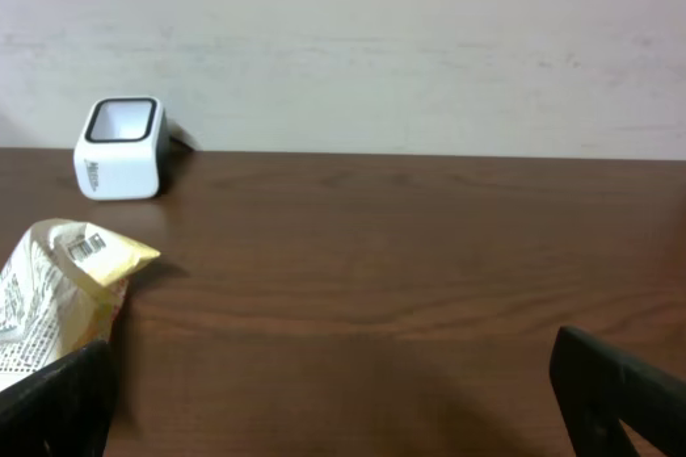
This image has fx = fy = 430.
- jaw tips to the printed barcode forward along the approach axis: 8.1 inches
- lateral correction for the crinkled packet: left
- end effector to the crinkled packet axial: 5.4 inches
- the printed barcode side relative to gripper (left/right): left
